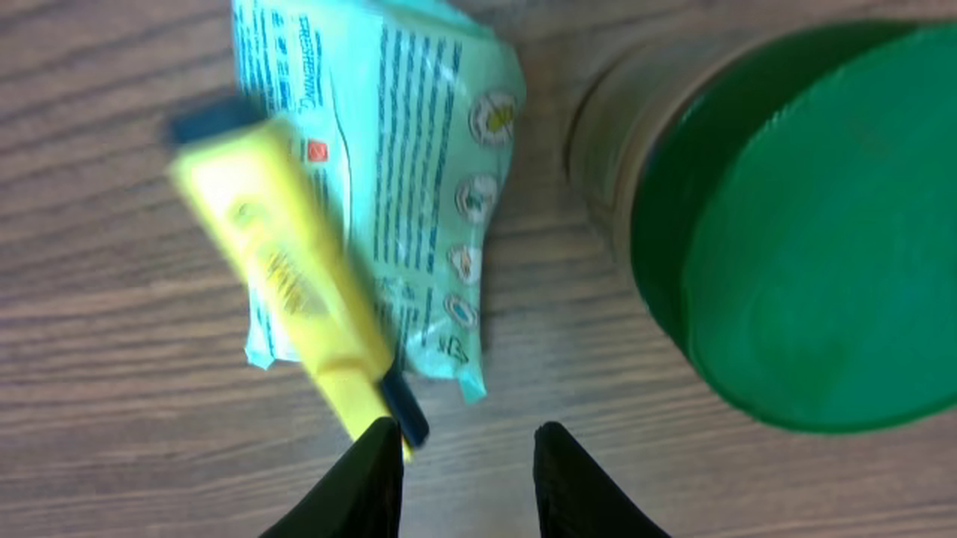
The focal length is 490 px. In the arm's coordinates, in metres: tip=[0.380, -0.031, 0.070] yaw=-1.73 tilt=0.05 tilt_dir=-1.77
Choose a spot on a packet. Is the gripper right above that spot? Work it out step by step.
Packet: at (391, 79)
Spot straight below the gripper: (465, 321)
Gap right in the picture ≈ -0.016 m
Gap up in the picture ≈ 0.064 m
Picture right, in the arm's axes = (cos(yaw), sin(yaw)) = (cos(-1.73), sin(-1.73)) = (-0.159, -0.987)
Picture up, in the arm's axes = (-sin(yaw), cos(yaw)) = (0.987, -0.159)
Move = gap right · picture right + gap up · picture up = -0.016 · (-0.159, -0.987) + 0.064 · (0.987, -0.159) = (0.066, 0.006) m
New position = tip + move = (0.380, -0.031) + (0.066, 0.006) = (0.446, -0.025) m
Length of the move = √(0.066² + 0.006²) = 0.066 m
Lined up (within 0.02 m)? 0.066 ≥ 0.02, so no
